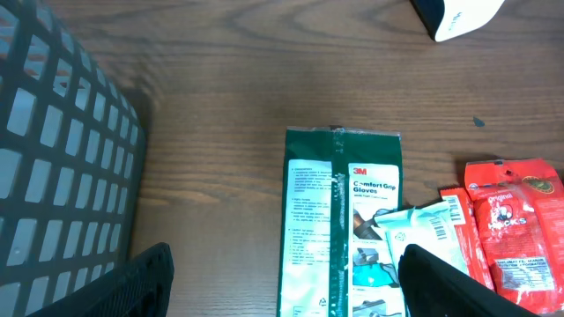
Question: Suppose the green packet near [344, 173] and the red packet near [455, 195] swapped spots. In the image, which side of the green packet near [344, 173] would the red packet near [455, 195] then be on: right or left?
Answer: Left.

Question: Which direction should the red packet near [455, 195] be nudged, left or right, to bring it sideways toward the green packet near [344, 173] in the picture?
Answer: Left.

